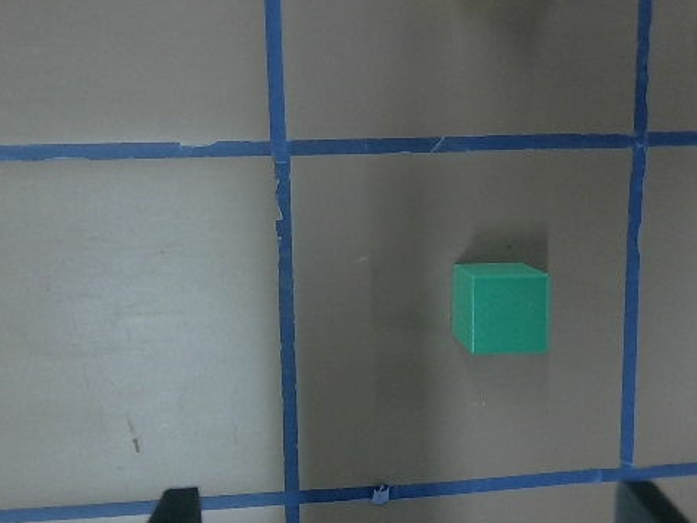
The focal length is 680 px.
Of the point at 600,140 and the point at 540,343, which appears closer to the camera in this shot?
the point at 540,343

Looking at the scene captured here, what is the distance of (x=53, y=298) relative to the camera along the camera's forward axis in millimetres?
441

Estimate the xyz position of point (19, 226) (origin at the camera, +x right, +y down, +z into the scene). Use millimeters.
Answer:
(-209, -22, 433)

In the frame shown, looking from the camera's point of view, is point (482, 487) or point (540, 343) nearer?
point (540, 343)

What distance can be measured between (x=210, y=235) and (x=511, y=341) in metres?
0.204

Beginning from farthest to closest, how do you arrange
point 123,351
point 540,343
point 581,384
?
point 581,384 > point 123,351 > point 540,343

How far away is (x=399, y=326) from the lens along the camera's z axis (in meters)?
0.464

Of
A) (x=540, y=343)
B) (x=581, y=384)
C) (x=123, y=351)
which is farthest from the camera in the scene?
(x=581, y=384)

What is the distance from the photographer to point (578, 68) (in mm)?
448

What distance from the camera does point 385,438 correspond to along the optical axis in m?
0.475

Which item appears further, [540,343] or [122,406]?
[122,406]

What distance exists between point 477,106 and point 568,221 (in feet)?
0.330

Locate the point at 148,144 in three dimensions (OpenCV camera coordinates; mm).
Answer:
(-127, -74, 432)

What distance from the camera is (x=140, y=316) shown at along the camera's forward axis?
44.8cm

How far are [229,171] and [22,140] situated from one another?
0.423 ft

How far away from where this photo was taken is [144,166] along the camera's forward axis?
434 millimetres

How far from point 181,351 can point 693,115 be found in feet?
1.251

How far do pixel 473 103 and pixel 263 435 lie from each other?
265mm

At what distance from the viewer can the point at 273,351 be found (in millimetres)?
459

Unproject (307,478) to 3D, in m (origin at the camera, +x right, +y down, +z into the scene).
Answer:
(-0.029, 0.151, 0.475)

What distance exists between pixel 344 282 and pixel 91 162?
7.06 inches

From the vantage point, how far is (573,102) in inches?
17.75

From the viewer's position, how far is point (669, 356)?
0.484 metres
